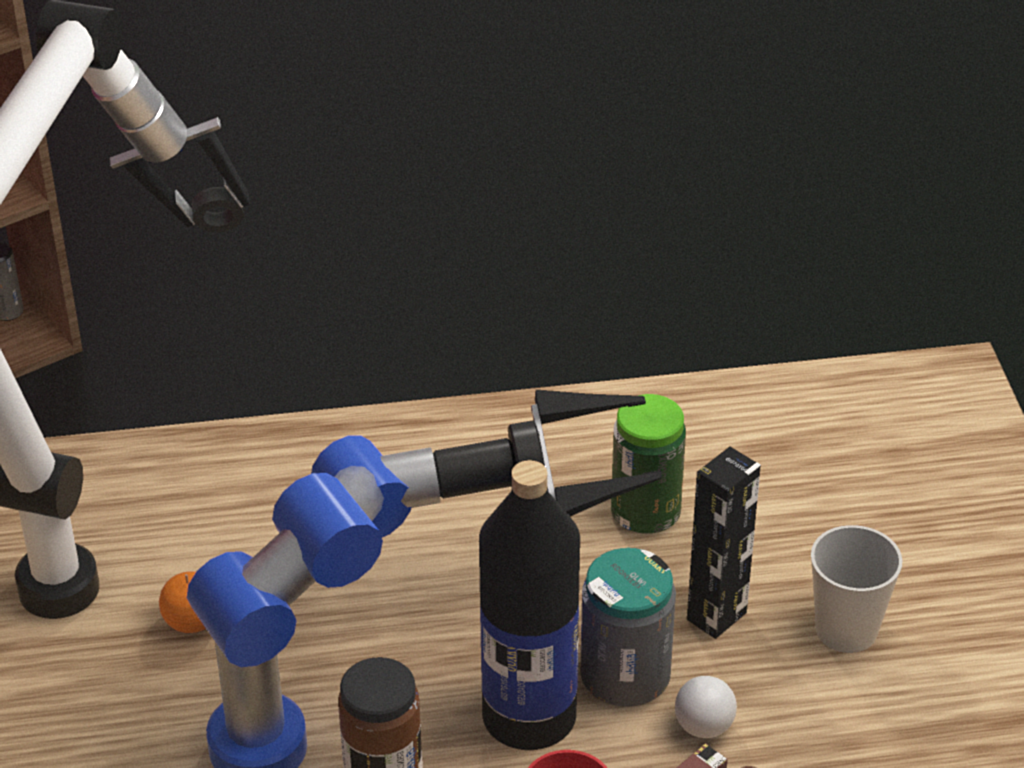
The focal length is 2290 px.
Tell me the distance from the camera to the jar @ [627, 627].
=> 2.06 m
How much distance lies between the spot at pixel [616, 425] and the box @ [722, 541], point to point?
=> 0.20 m
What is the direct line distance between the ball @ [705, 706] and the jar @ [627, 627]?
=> 0.10 m
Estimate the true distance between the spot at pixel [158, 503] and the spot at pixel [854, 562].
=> 0.71 m
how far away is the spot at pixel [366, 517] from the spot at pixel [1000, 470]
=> 0.75 m
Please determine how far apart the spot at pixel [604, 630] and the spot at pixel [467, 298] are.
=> 1.93 m
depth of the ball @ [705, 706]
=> 2.07 m
